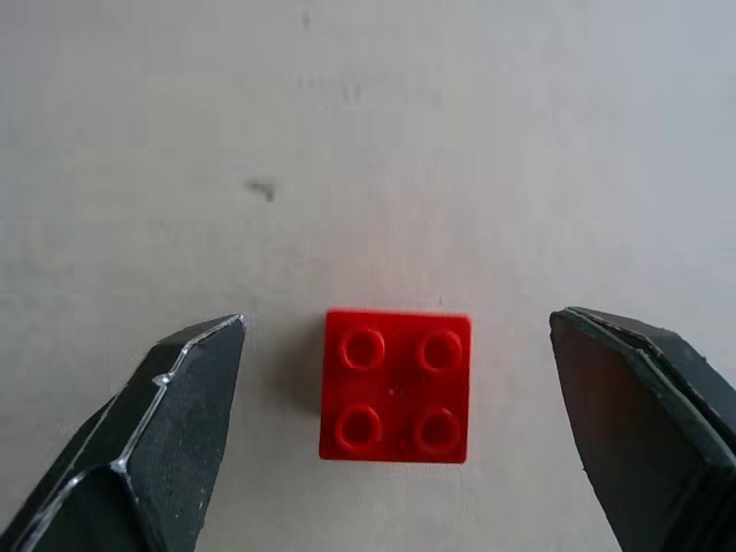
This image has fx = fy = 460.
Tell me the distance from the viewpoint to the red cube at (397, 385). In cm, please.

9.2

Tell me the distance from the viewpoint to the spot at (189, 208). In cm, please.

12.1

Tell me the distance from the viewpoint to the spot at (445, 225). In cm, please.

12.4

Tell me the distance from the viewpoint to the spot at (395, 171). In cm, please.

12.5

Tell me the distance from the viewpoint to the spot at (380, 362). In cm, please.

9.2

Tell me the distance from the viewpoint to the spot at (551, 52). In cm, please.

13.1

